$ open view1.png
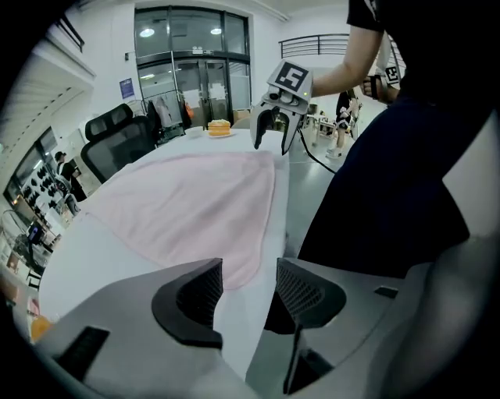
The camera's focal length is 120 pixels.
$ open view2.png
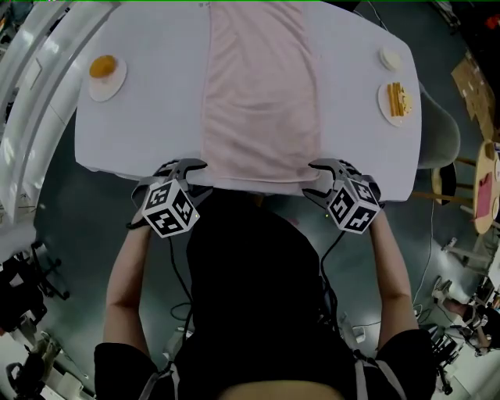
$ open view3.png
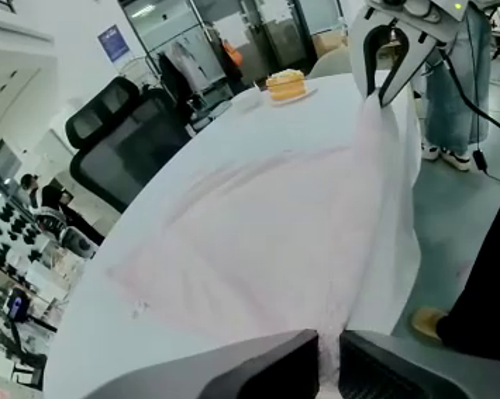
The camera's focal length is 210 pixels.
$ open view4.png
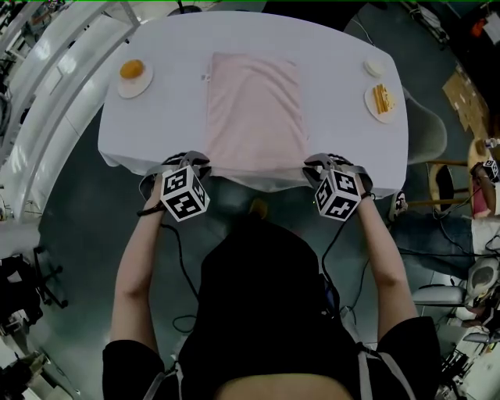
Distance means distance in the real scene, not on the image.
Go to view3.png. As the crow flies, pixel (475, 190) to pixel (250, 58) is 151.3 in.
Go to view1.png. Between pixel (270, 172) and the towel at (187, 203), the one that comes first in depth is the towel at (187, 203).
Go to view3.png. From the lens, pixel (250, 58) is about 136.9 in away.
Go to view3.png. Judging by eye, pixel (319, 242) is 8.4 in from the camera.
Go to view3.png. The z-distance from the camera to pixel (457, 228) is 26.8 in.
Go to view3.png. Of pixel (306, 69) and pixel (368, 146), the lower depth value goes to pixel (368, 146).
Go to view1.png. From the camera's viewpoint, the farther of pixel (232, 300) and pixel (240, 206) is pixel (240, 206).
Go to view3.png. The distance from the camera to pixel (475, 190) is 28.7 in.
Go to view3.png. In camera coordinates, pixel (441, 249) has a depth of 26.4 in.
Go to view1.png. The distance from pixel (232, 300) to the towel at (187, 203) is 6.6 in.
